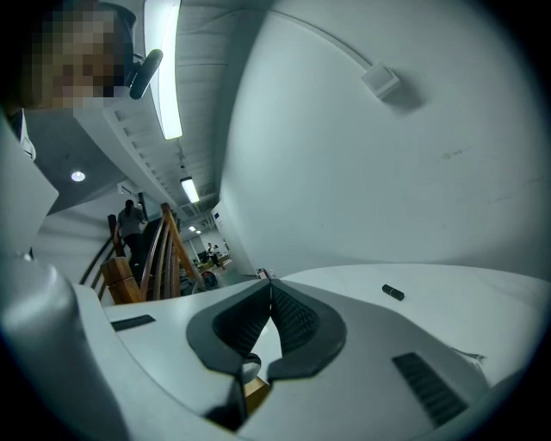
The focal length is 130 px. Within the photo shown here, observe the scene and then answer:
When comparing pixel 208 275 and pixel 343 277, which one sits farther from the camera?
pixel 208 275

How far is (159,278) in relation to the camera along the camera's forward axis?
1.064m

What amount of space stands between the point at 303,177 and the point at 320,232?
1.031 ft

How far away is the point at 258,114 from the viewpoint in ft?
2.402

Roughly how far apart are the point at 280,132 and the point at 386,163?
55.2 centimetres

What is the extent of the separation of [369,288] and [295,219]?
58.1 cm

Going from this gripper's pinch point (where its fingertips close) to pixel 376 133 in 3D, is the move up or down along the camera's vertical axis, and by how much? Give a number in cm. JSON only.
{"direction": "up", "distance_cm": 31.6}

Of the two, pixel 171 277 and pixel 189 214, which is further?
pixel 189 214

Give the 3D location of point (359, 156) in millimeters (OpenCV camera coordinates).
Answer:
(299, -215, 383)

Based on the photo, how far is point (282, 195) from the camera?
2.854 ft

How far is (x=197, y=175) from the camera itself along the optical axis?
8.126 feet

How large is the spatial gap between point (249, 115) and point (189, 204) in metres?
3.182

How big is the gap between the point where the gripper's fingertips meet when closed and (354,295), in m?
0.442

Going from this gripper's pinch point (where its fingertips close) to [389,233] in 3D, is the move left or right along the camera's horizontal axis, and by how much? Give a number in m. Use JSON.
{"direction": "right", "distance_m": 0.429}

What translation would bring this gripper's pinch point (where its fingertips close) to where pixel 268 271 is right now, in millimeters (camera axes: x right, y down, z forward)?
(-83, 811, 1883)

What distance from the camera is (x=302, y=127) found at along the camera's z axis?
0.524 metres

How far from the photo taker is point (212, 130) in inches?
61.16

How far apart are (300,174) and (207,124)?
1618 millimetres

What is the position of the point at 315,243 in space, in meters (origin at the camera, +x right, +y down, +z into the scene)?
(0.257, 0.158, 0.773)

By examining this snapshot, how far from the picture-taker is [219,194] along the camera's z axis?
301.8cm

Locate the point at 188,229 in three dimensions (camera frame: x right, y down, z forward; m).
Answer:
(-2.918, 0.410, 4.022)

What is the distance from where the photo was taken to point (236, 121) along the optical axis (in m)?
1.009

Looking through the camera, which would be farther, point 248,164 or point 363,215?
point 248,164

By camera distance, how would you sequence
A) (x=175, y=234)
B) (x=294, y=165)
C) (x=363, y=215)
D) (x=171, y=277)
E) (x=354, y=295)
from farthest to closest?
(x=175, y=234), (x=171, y=277), (x=294, y=165), (x=363, y=215), (x=354, y=295)

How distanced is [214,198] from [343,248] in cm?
369.9

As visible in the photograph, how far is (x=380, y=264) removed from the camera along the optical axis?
431 millimetres

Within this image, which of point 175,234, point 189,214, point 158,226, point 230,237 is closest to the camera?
point 158,226
